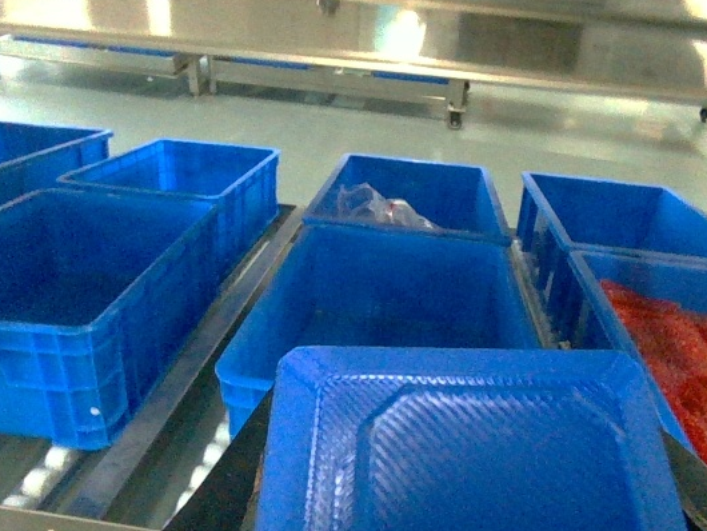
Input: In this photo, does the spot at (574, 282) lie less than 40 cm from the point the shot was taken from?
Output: no
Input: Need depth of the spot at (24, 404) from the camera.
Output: Roughly 60.1 cm.
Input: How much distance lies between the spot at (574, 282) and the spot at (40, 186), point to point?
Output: I get 104.9 cm.
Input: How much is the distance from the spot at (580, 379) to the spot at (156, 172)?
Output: Just about 138.8 cm.
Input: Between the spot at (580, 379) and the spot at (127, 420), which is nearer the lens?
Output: Going with the spot at (580, 379).
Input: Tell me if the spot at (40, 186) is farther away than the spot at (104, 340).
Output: yes
